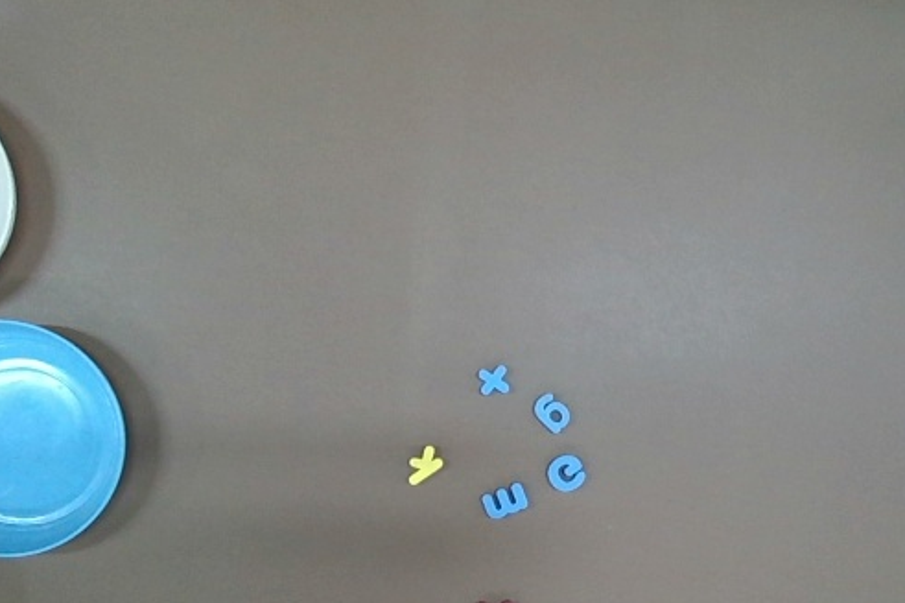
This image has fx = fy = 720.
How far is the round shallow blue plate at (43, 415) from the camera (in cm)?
60.6
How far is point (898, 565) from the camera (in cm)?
65.0
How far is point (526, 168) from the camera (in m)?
0.62
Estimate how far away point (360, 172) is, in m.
0.61
